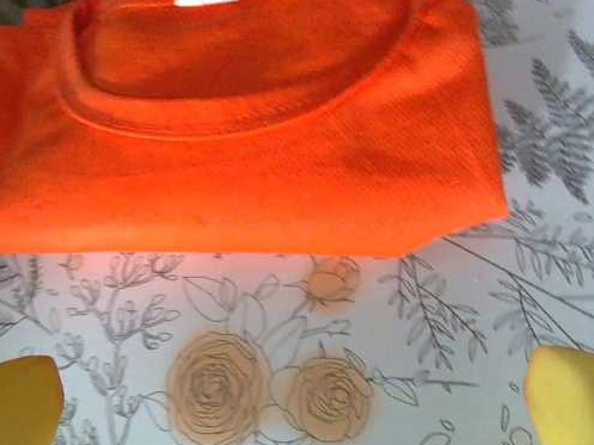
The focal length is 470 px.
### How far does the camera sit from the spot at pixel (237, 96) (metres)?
0.158 m.

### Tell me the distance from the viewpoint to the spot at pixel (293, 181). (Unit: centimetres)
15.2 cm.

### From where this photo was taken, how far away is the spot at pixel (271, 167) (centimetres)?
15.4 cm.

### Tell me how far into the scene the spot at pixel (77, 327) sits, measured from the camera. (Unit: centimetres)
19.2 cm.

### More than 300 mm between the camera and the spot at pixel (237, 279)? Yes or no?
No.

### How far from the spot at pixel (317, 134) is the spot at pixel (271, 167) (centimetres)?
1.9 cm.

